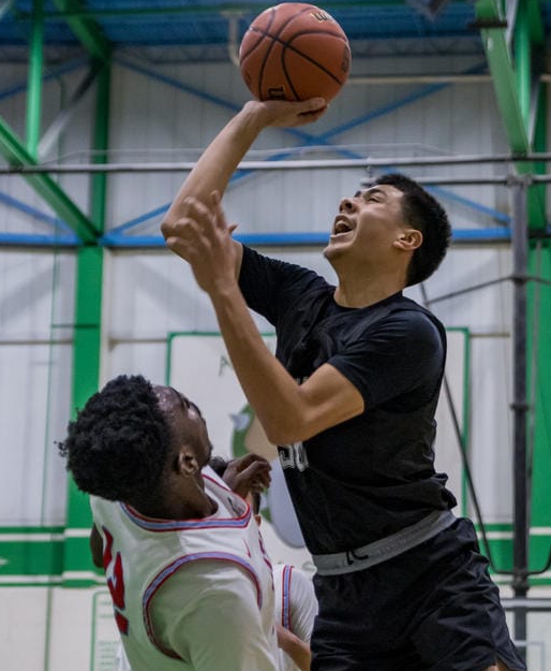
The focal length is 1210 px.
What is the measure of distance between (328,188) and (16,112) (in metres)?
3.38

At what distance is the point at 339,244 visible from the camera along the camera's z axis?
3343mm

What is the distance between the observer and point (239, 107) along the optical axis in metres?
12.4

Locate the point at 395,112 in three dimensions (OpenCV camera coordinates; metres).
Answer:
(1.21, -2.25, 12.23)

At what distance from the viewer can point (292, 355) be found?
3.31 m

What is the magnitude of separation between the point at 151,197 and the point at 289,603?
820cm

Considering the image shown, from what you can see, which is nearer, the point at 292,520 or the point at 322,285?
the point at 322,285

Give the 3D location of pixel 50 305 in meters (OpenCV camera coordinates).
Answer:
(-2.23, -0.30, 12.04)

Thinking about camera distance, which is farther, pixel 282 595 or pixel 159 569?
pixel 282 595

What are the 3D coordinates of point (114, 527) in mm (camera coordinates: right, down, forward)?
(-515, 612, 3866)

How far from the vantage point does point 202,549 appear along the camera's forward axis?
3.59 m

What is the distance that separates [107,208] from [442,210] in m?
9.15

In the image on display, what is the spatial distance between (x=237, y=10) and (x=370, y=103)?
73.6 inches

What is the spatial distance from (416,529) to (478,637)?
314 millimetres

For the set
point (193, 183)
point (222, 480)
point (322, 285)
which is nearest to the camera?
point (193, 183)

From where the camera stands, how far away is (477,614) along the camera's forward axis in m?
3.10

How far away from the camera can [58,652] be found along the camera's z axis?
11.2m

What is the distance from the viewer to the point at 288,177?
12192mm

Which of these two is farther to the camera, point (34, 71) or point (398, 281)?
point (34, 71)

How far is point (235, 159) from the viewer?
3085mm

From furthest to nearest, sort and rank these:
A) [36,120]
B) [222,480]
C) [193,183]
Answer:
1. [36,120]
2. [222,480]
3. [193,183]

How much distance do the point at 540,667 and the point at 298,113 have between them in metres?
6.01

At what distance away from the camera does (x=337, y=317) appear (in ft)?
10.9
